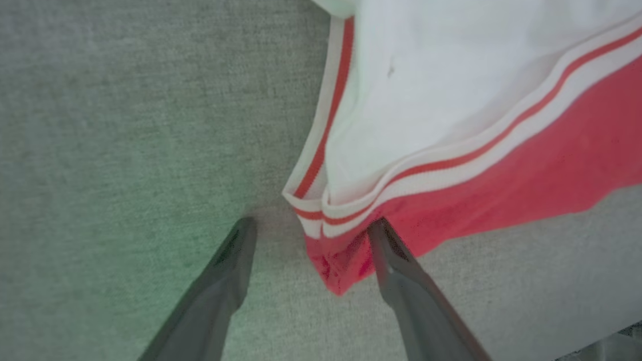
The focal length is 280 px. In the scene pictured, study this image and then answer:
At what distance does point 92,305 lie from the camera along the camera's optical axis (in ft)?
0.322

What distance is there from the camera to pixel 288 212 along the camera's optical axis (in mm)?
100

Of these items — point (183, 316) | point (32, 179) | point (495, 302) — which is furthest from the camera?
point (495, 302)

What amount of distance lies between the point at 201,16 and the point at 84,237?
0.270 ft

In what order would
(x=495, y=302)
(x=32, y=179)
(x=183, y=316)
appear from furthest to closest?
(x=495, y=302) → (x=32, y=179) → (x=183, y=316)

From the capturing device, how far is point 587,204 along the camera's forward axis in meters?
0.132

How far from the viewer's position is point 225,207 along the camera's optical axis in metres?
0.097

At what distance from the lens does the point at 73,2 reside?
0.253 feet

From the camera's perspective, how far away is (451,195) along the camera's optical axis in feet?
0.341

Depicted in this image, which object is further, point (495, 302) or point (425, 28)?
point (495, 302)

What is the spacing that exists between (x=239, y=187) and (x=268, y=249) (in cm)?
2.5

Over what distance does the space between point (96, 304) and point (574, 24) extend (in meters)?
0.201

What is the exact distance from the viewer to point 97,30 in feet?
0.261

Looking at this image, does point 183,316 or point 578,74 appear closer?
point 183,316

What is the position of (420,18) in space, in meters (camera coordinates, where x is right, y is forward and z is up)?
(0.030, 0.083, 0.049)

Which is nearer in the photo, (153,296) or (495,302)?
(153,296)

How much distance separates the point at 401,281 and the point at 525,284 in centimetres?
12.1

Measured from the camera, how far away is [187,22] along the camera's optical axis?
0.083 meters

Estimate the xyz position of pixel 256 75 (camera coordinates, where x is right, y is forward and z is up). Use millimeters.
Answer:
(-21, 89, 34)

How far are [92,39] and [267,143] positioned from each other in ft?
0.198

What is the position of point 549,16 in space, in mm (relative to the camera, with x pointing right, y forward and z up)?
(79, 93, 57)

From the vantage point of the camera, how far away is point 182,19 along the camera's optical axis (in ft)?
0.270

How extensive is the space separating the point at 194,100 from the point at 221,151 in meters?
0.018
